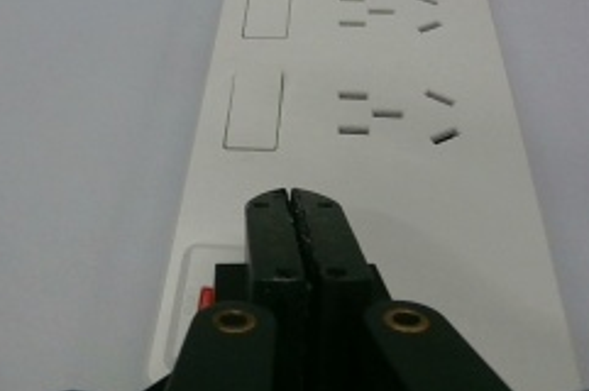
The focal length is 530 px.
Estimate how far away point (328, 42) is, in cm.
15.8
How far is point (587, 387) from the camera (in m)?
0.122
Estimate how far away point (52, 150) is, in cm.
17.3
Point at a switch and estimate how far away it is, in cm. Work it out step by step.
Position in the image: (257, 91)
Edge pixels: (231, 107), (279, 112)
Apparent size = √((279 − 231)² + (112 − 107)²) = 48 px
Physical size ≈ 1.3 cm
Distance = focal length × physical size / apparent size = 530 × 1.3 / 48 = 14.4 cm
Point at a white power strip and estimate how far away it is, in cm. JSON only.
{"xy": [358, 108], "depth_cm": 14.2}
